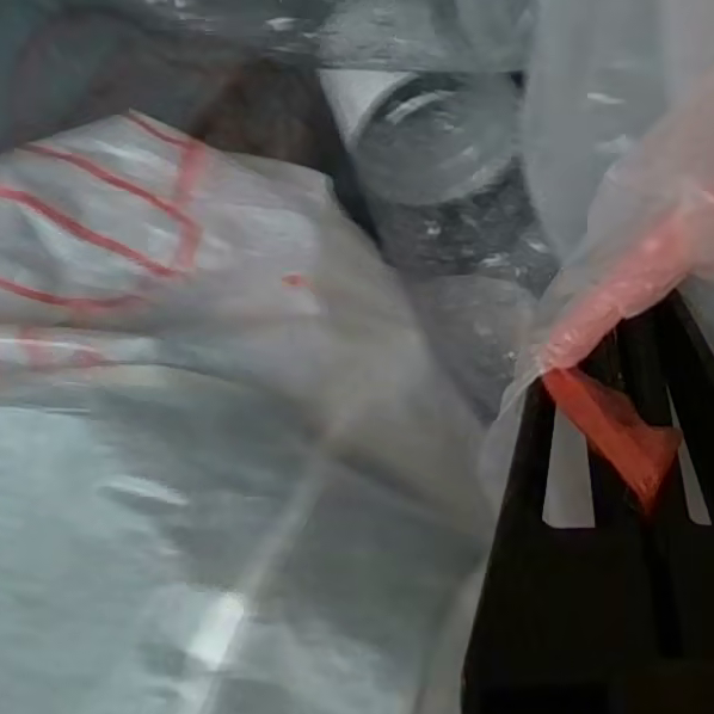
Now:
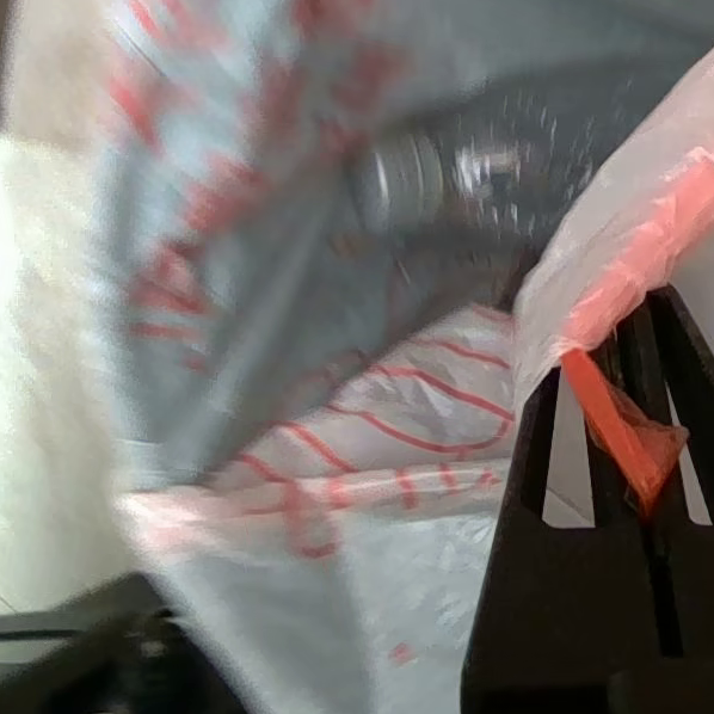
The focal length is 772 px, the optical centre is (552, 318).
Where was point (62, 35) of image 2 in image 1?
out of view
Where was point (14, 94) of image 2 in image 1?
out of view
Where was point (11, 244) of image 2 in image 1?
out of view
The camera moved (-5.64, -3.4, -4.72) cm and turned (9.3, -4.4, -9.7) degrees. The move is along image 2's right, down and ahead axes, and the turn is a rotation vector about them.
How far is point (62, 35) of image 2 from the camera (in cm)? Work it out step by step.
Match in image 1: out of view, so can't triangulate
Depth by eye ≈ 54.9 cm
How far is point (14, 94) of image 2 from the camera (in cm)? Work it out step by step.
Match in image 1: out of view, so can't triangulate
Depth by eye ≈ 57.8 cm
